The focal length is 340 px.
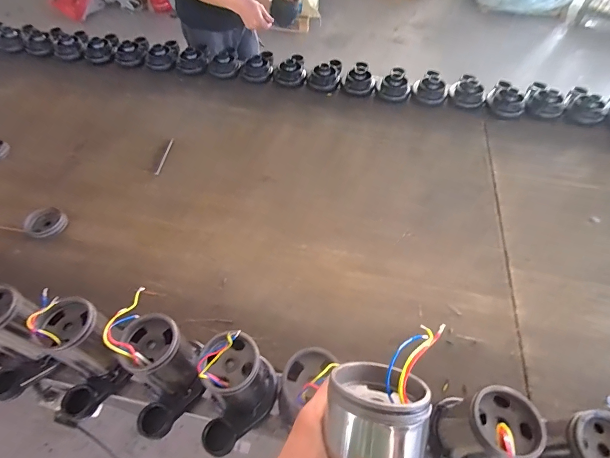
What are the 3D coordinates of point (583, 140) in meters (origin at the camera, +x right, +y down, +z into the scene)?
(0.901, -0.285, 1.092)

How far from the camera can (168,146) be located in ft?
3.440

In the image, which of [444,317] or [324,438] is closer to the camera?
[324,438]

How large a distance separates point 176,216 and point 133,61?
2.735 feet

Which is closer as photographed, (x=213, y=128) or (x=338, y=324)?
(x=338, y=324)

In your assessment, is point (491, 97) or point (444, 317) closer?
point (444, 317)

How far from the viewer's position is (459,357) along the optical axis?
2.290 ft

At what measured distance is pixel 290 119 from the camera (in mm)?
1167

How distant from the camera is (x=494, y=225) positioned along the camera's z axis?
87.4 centimetres

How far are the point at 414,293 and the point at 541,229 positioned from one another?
42.1 centimetres

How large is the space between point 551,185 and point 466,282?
46.3 centimetres

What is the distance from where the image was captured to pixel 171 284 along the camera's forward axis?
785 mm

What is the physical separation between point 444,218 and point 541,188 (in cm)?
32.8

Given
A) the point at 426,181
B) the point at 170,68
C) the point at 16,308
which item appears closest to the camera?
the point at 16,308

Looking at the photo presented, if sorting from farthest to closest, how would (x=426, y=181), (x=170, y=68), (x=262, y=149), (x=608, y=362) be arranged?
(x=170, y=68), (x=262, y=149), (x=426, y=181), (x=608, y=362)

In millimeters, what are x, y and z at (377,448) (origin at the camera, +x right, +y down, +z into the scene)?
(61, 185, 284)

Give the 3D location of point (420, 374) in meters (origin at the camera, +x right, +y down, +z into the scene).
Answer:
(0.235, 0.294, 0.684)

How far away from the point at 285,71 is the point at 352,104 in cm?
28.2

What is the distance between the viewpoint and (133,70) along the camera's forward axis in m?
1.322

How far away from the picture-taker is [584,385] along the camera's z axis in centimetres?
66.5

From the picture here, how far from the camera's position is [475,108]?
1184 mm

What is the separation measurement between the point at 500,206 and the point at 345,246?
1.493 feet

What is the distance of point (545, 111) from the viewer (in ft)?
3.867
